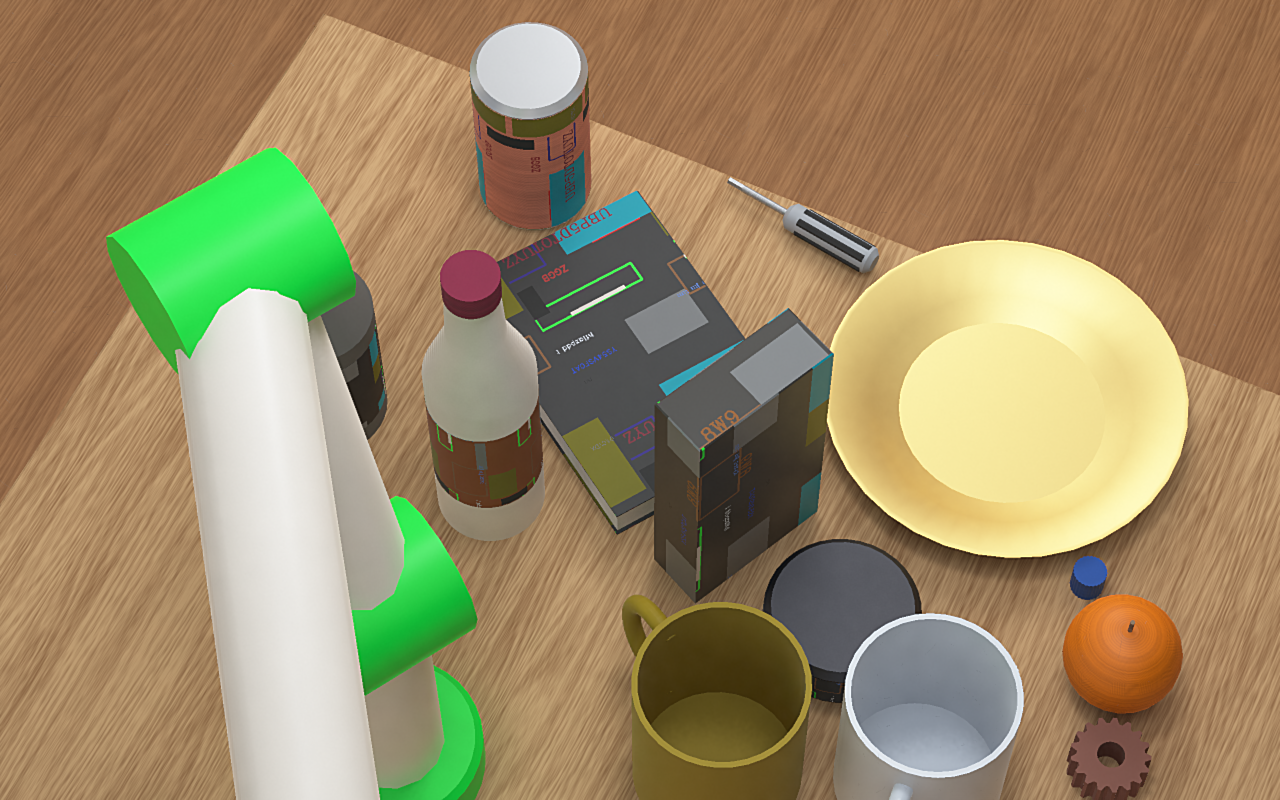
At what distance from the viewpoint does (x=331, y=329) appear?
1618 mm

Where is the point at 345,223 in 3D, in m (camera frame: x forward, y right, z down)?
(1.789, -0.173, -0.104)

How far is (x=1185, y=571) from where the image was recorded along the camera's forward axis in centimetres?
167.6

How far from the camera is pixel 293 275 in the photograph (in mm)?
1279

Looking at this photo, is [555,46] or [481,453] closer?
[481,453]

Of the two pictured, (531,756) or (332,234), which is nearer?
(332,234)

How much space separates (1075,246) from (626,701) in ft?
3.242

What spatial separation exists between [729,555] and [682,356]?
13.1 centimetres

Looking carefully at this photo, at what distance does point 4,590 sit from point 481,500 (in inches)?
10.61

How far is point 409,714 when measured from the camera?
1506mm

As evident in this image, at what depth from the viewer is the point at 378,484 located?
54.83 inches

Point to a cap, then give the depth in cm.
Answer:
(1088, 578), 165.5 cm

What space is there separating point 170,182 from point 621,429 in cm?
95.1

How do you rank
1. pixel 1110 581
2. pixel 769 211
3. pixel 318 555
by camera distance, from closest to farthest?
pixel 318 555, pixel 1110 581, pixel 769 211

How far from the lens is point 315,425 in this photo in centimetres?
126.8

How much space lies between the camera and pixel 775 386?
1.532 meters

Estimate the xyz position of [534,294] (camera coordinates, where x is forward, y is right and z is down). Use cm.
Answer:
(173.8, -6.0, -6.0)

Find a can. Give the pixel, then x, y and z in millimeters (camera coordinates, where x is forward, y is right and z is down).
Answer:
[838,604], at (1628, 106, 109)

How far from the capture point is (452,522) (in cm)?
168.5
